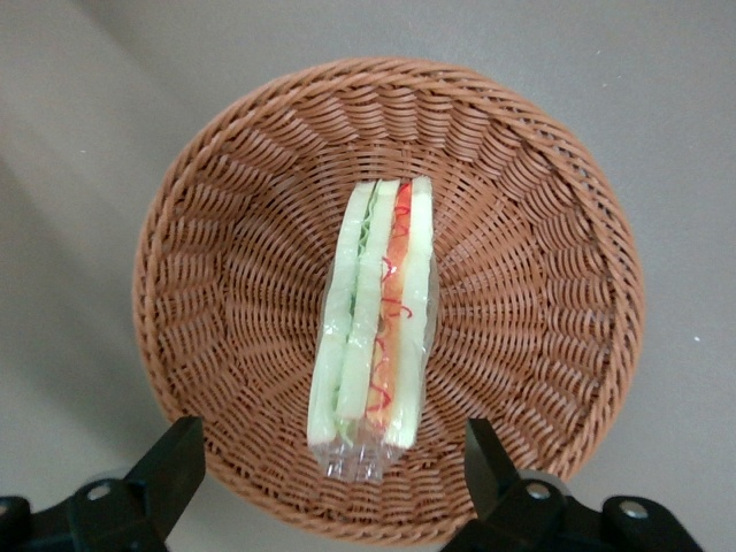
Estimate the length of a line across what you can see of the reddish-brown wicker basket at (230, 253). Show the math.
Physical size: about 28.9 cm
Opposite edges: (164, 410), (607, 184)
Size in pixels = sqrt((607 - 164)^2 + (410 - 184)^2) = 497 px
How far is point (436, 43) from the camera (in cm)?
26.9
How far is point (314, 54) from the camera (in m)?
0.28
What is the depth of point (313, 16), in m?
0.27
